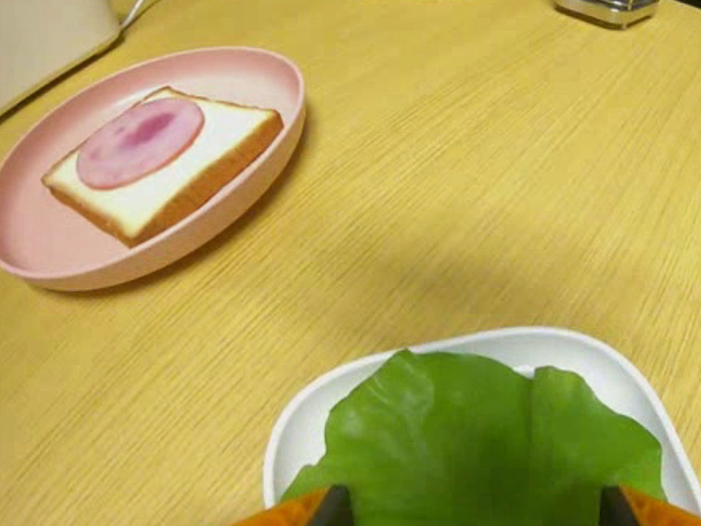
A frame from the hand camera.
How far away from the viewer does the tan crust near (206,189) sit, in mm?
237
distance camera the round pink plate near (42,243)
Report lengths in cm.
25.0
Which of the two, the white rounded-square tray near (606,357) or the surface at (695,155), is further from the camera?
surface at (695,155)
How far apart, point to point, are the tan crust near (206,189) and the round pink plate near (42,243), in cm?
10.5
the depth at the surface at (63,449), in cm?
17.7
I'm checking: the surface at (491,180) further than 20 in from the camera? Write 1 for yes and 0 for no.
0
